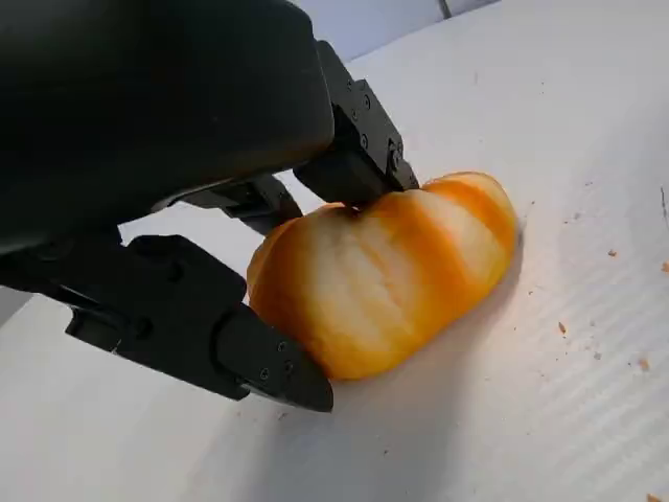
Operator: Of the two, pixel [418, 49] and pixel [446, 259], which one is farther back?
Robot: Pixel [418, 49] is the more distant one.
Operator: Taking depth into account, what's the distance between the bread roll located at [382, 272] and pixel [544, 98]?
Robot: The distance is about 14.2 cm.
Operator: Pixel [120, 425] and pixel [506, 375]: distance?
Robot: Estimated: 18.7 cm.
